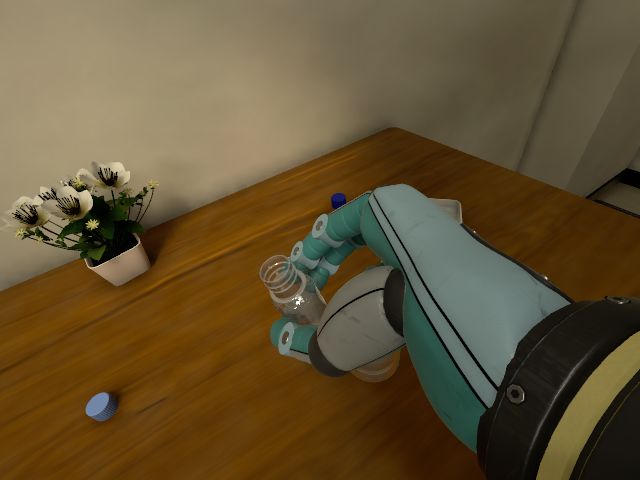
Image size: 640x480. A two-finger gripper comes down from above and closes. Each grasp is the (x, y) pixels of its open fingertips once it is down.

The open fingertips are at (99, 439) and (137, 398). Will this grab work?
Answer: No

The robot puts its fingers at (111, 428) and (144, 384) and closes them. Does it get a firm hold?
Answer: No

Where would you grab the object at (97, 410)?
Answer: [[86, 431], [122, 387]]

